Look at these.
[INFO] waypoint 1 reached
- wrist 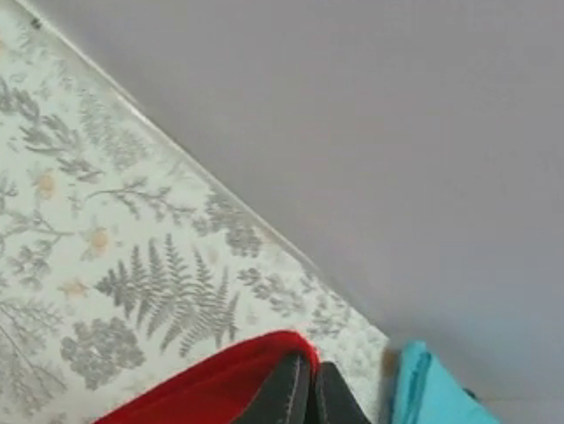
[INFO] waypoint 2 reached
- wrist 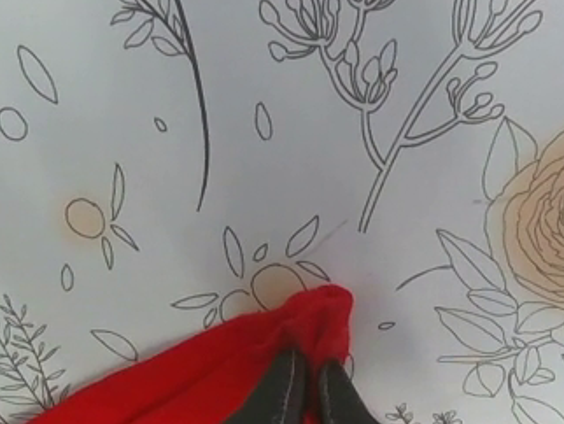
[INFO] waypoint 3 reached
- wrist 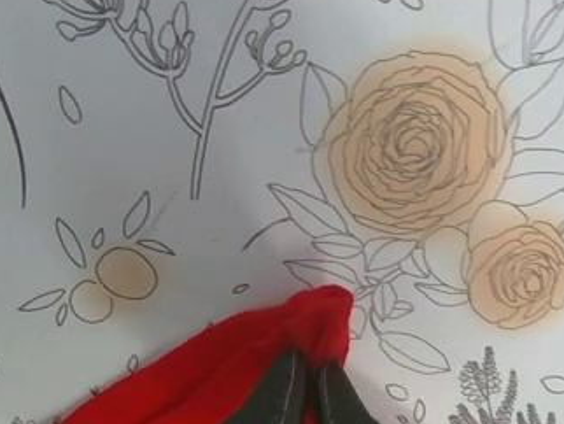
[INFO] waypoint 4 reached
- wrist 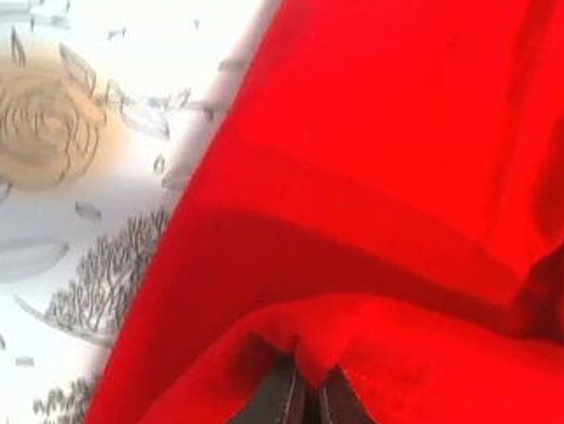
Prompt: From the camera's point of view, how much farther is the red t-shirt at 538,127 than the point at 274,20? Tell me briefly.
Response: Around 1.3 inches, I think.

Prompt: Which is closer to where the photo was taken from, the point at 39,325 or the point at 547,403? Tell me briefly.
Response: The point at 39,325, by the look of it.

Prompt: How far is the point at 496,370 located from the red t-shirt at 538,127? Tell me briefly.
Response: About 2.7 inches.

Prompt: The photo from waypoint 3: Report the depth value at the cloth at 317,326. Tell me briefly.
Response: The depth is 5.8 inches.

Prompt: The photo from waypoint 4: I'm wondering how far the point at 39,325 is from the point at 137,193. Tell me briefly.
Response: 1.6 inches

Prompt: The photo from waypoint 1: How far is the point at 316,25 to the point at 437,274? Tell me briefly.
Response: roughly 13.5 inches

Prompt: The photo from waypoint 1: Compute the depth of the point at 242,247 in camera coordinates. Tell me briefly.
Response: Its depth is about 26.1 inches.

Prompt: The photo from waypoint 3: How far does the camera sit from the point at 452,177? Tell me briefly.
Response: Looks like 5.7 inches.

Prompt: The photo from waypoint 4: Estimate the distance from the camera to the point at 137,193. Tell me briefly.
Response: The depth is 6.2 inches.

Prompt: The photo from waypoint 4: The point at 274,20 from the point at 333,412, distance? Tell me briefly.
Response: About 3.4 inches, straight-line.

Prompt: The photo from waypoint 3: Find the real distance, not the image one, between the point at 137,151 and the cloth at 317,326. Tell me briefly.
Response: Estimated: 2.0 inches.

